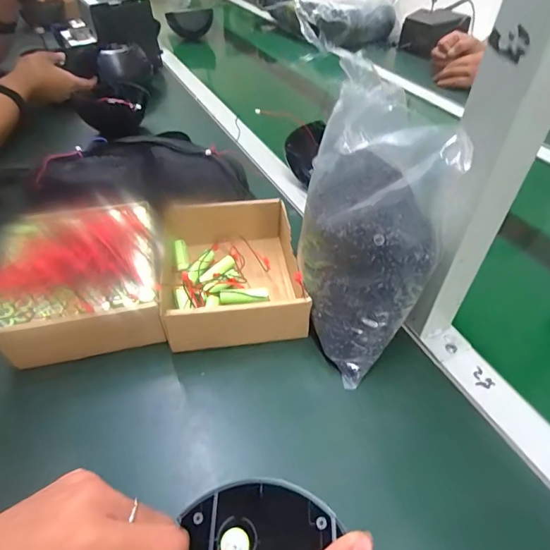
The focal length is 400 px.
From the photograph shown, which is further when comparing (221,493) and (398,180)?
(398,180)

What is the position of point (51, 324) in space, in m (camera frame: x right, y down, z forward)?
(-0.183, 0.040, 0.329)

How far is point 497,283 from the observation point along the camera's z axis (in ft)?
1.63

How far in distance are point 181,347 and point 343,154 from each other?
22.0 centimetres

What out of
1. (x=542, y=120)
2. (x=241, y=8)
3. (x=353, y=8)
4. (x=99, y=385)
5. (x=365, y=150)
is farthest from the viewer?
(x=241, y=8)

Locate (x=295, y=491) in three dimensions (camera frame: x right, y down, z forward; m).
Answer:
(0.011, 0.118, 0.220)

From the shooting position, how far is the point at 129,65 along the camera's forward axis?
0.81 meters

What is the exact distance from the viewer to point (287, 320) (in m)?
0.36

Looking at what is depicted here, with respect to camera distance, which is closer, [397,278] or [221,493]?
[221,493]

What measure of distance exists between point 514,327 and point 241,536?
0.42 metres

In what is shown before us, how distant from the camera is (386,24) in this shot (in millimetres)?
1151

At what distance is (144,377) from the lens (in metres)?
0.36

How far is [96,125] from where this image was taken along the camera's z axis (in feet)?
2.24

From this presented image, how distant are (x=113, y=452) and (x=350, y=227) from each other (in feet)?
0.82

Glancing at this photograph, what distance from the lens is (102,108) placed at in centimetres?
63.2

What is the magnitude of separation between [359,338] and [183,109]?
0.63 m

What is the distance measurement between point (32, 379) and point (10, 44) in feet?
2.75

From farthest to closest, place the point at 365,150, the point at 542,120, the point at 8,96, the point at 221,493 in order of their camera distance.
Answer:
the point at 8,96
the point at 365,150
the point at 542,120
the point at 221,493

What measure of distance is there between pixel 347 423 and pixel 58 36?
1.04 m

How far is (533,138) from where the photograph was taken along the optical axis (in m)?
0.26

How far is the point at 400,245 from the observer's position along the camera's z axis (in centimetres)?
28.6

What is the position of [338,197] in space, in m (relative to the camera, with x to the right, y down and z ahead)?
(0.050, -0.061, 0.317)

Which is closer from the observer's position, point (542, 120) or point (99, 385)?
point (542, 120)
